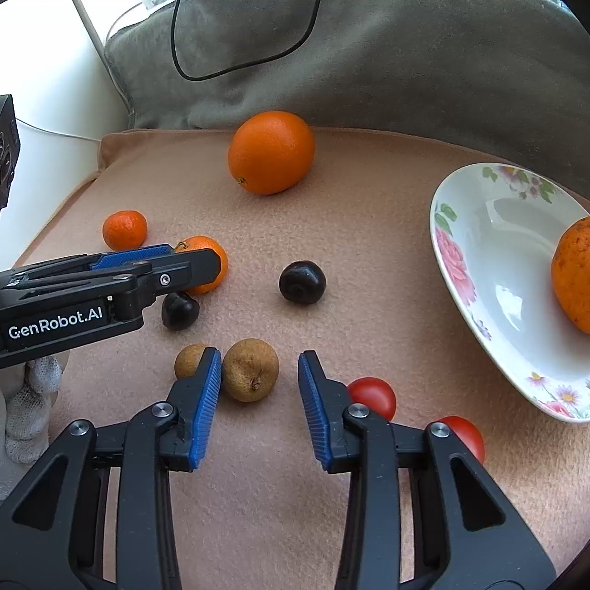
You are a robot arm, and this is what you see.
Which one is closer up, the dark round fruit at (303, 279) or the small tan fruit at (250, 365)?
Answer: the small tan fruit
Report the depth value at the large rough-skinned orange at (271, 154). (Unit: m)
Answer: 0.180 metres
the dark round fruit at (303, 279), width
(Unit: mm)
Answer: 24 millimetres
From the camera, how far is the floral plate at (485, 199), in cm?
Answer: 13.4 centimetres
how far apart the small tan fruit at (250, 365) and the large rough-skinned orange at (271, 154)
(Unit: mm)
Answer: 142 millimetres
